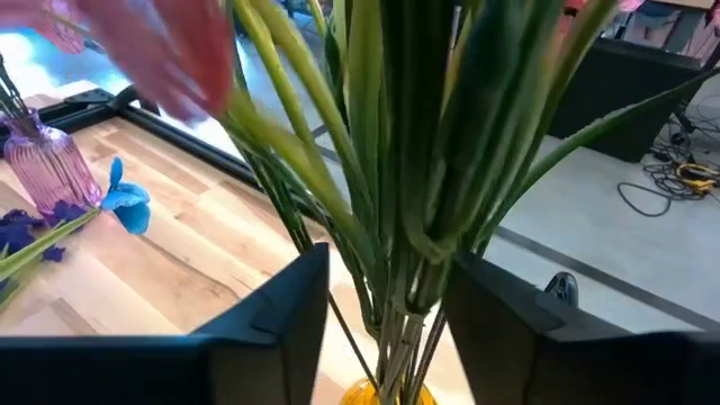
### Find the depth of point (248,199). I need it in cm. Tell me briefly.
Its depth is about 47.3cm.

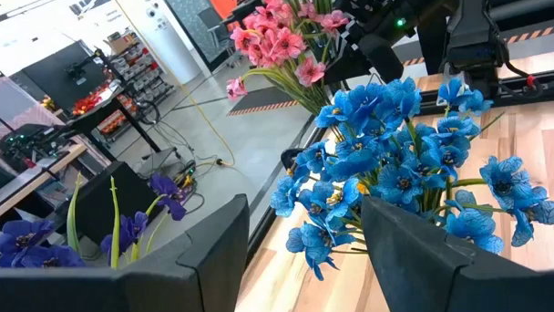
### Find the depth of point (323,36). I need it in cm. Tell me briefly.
Its depth is about 36.1cm.

